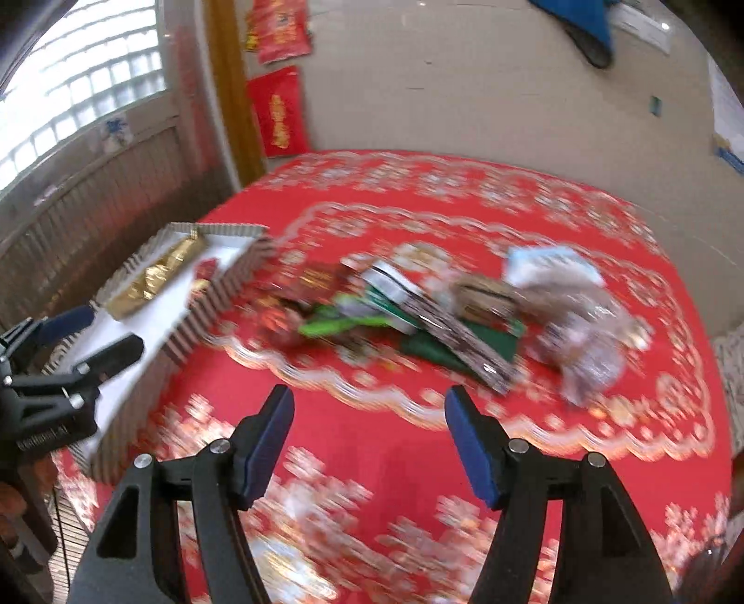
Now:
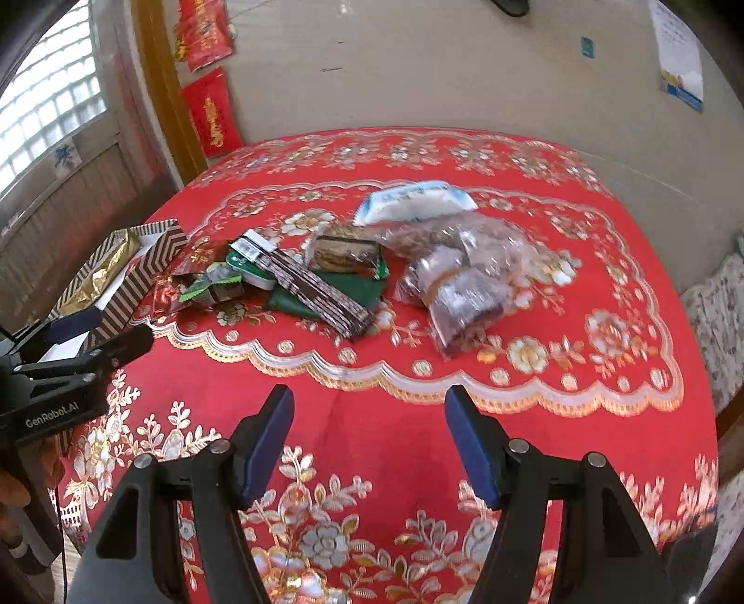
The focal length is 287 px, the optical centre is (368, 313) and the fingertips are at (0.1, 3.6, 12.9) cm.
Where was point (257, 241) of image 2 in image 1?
[399, 280]
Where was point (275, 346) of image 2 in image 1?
[421, 396]
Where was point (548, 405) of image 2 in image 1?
[634, 452]
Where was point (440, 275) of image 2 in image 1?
[579, 344]
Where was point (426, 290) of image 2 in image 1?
[565, 354]
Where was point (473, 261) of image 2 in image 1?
[598, 331]
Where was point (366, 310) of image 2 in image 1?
[510, 366]
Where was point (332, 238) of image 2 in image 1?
[476, 289]
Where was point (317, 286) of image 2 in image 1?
[468, 339]
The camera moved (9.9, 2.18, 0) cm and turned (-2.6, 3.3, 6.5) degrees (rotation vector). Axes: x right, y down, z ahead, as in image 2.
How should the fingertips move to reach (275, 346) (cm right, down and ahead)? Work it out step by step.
In image 1: (421, 396)
Lens distortion: small
Without the rotation = (421, 396) rotated by (2.6, -3.3, -6.5) degrees = (412, 376)
Shift in x = 412 - 275 = 137 px
Pixels from centre = 412 - 368 = 44 px
Depth = (focal length * move right - pixels from centre * move ahead) / shift = (287 * 9.9 - 44 * 0) / 137 = (2841.3 - 0) / 137 = 2841.3 / 137 = 20.7 cm
Right of the camera ≈ -7.0 cm
Down from the camera ≈ 2.4 cm
Offset = (right, down, depth) - fingertips = (-7.0, 2.4, 20.7) - (0.1, 3.6, 12.9) = (-7.1, -1.2, 7.8) cm
Between the fingers? no
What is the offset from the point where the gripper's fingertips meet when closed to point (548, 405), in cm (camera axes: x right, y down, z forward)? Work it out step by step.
In image 1: (634, 452)
Lens distortion: too large to triangulate
Depth by eye ≈ 14.6 cm
Right of the camera ≈ 11.2 cm
Down from the camera ≈ 5.7 cm
Offset = (right, down, depth) - fingertips = (11.2, 5.7, 14.6) - (0.1, 3.6, 12.9) = (11.1, 2.1, 1.7) cm
Between the fingers? no
